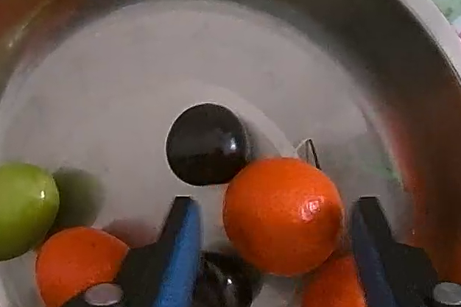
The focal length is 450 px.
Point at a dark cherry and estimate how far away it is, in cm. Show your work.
Location: (206, 138)
Opposite edges: (207, 104), (207, 185)
Size in pixels = 185 - 104 = 81 px
Real size ≈ 2.6 cm
Distance = focal length · real size / size in pixels = 450 · 2.6 / 81 = 14.4 cm
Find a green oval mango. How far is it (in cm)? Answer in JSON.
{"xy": [1, 210], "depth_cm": 13.7}
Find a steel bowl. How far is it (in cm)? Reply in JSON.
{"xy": [153, 8], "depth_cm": 16.9}
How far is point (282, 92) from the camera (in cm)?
15.9
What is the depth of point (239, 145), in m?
0.14
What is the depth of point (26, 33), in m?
0.17
